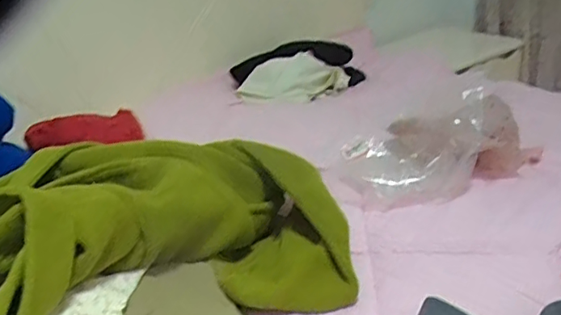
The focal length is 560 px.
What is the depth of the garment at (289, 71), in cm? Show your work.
Edges: (235, 91), (353, 55)
Physical size: about 33.9 cm
Size in the image = sqrt((353 - 235)^2 + (91 - 55)^2) = 123 px
Depth = focal length * physical size / size in the image = 560 * 33.9 / 123 = 154.3 cm
